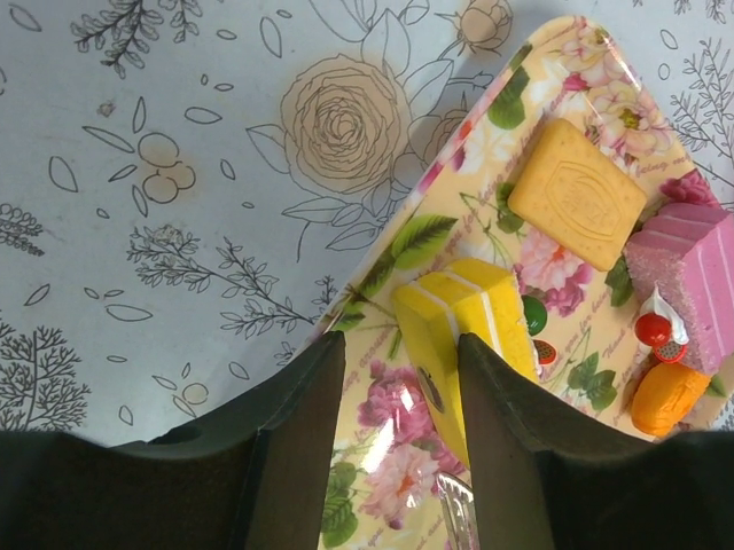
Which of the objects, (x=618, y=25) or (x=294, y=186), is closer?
(x=294, y=186)

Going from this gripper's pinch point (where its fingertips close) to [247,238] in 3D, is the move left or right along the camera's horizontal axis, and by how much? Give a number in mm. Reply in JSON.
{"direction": "left", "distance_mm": 45}

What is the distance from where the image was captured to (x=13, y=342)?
0.438 ft

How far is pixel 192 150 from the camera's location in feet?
0.440

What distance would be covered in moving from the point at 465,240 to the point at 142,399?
0.112 m

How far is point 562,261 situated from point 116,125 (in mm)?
152

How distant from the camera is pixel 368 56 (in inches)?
5.61

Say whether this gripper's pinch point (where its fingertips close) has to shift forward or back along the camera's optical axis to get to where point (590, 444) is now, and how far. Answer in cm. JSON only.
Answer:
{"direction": "back", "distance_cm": 8.4}

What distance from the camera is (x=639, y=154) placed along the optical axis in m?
0.180

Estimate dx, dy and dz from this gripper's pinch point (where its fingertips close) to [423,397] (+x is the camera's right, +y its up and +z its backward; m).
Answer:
(0.010, -0.024, -0.030)

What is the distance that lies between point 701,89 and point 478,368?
0.170 meters

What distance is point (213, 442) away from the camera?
0.071 metres

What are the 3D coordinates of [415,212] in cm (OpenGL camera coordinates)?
(1.6, 2.0, -15.8)

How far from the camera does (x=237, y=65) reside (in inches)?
5.20

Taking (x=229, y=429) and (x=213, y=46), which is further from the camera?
(x=213, y=46)

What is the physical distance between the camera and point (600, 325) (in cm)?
20.1

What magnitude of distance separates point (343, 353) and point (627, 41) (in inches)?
5.95

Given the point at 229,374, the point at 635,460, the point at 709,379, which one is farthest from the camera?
the point at 709,379

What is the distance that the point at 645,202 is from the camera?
180 millimetres

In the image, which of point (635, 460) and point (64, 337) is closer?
point (635, 460)

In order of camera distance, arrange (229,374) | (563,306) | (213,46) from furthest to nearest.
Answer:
(563,306) > (229,374) > (213,46)

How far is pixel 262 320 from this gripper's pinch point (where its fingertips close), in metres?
0.044

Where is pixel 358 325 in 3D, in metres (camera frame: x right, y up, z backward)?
(-0.002, -0.017, -0.162)

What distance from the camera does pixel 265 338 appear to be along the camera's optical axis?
15.7 cm

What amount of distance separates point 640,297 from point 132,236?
0.192 metres

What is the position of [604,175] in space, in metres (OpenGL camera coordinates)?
(0.085, 0.036, -0.170)

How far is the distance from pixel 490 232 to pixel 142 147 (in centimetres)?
10.9
